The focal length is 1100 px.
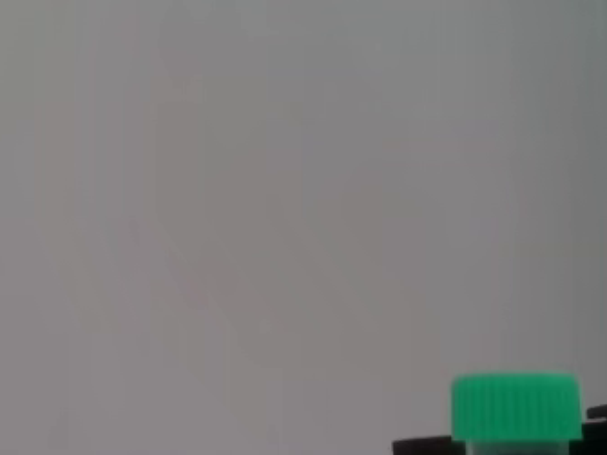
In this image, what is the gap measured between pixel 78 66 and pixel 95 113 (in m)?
0.024

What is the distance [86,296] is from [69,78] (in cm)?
10.9

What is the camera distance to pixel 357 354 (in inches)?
28.69

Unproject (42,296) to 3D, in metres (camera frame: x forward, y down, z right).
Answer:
(0.515, 0.032, -0.123)

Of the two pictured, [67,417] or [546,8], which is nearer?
[67,417]

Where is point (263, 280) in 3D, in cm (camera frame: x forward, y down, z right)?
(65.8, 3.1, -2.4)

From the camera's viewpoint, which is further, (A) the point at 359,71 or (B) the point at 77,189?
(A) the point at 359,71

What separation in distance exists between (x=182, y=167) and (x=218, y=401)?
0.132 meters

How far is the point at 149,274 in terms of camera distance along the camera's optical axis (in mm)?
577

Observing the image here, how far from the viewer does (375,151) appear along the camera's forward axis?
2.581 ft

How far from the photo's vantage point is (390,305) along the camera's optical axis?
0.772 meters

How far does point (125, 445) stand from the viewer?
0.544 meters

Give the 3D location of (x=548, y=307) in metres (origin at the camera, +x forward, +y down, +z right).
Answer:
(0.986, 0.071, 0.216)

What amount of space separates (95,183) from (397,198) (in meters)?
0.300

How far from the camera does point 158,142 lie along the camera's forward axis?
60.1 centimetres

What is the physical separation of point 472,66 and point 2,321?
54.3 centimetres

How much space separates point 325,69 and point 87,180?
0.244 m

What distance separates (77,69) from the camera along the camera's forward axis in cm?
55.9

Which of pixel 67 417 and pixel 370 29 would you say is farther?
pixel 370 29

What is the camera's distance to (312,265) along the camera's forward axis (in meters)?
0.701

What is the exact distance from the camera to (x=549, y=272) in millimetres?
1000

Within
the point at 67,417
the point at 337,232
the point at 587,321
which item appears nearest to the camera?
the point at 67,417

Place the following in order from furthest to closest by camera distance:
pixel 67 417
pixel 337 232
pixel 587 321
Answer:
pixel 587 321, pixel 337 232, pixel 67 417
